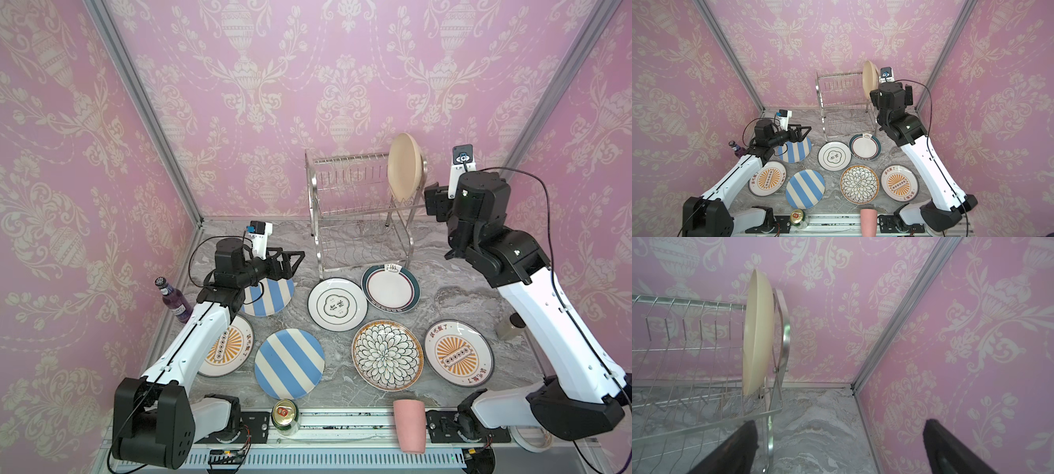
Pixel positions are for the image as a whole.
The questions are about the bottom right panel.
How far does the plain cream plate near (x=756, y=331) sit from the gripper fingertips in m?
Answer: Approx. 0.161 meters.
